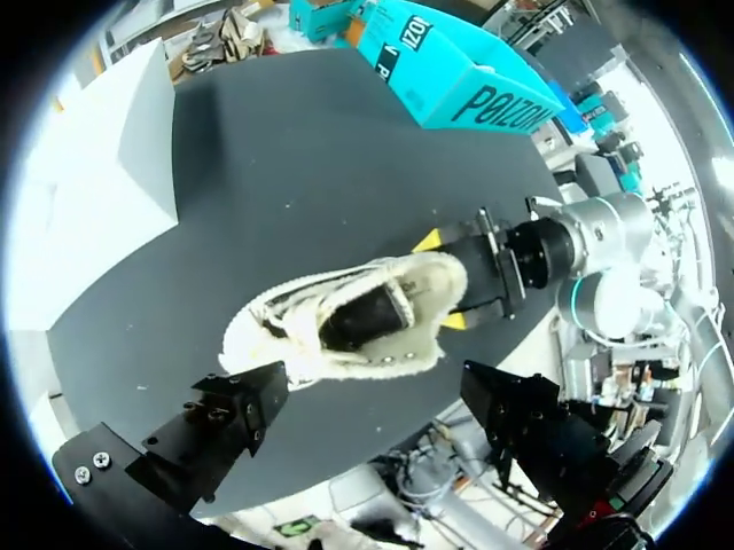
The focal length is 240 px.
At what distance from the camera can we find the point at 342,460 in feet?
0.77

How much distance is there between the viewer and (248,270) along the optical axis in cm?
23.5

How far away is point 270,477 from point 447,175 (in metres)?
0.49

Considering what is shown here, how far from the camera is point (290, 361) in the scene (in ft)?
0.55

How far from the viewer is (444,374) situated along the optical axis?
29.2cm

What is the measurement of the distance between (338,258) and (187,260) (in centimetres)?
17.8

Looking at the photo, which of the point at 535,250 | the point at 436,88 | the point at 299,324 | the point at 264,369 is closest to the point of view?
the point at 264,369

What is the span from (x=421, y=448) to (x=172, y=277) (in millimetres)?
1071

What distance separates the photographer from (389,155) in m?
0.31

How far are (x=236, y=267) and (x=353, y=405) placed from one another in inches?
7.87

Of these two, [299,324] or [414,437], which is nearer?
[299,324]

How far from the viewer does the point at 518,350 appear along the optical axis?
4.213 ft

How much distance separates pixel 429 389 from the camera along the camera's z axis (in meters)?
0.28

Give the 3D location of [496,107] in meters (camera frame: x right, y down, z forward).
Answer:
(0.220, -0.314, 0.309)

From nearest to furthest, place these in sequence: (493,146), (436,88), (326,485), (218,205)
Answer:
(218,205), (436,88), (493,146), (326,485)

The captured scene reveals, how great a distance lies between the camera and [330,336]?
0.631 ft

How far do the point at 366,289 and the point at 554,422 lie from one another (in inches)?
5.77

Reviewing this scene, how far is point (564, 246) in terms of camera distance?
0.633 ft

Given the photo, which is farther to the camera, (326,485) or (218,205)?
(326,485)

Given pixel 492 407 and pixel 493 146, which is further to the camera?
pixel 493 146

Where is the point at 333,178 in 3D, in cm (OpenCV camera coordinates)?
(-5.0, -12.9, 28.0)

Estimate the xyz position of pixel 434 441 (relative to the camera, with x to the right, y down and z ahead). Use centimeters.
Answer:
(26.3, 69.2, 86.6)

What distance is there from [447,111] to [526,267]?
27.3 centimetres
